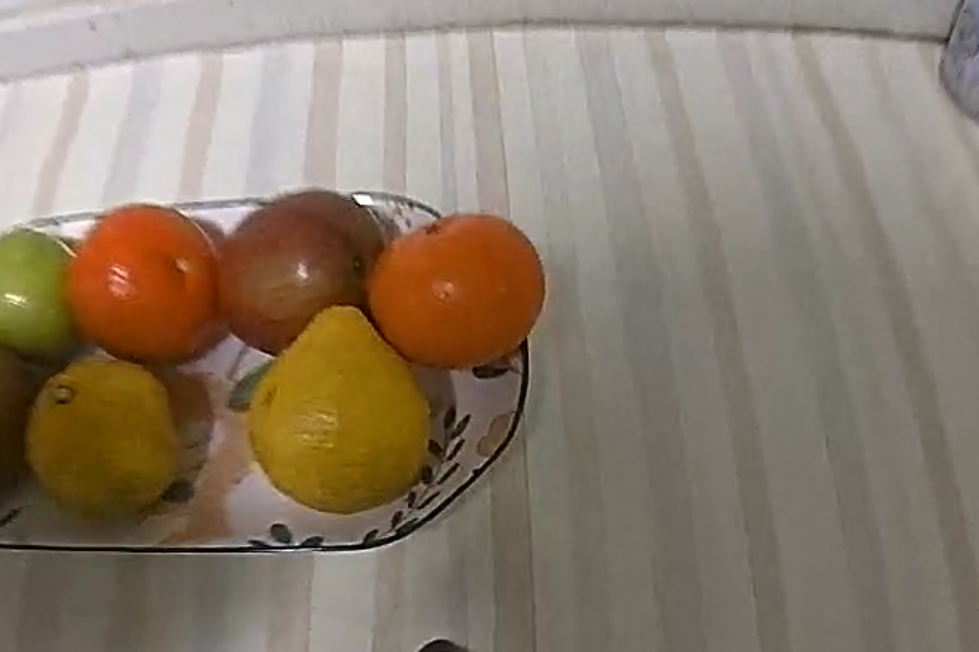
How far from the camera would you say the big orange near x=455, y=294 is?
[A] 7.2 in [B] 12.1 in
B
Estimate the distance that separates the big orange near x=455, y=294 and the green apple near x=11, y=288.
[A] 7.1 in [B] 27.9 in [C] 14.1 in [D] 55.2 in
A
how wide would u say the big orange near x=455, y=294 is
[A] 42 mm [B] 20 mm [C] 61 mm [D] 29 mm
C
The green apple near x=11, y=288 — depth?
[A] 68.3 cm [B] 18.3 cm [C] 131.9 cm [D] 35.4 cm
D
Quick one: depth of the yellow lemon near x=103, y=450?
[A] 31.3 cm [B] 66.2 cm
A
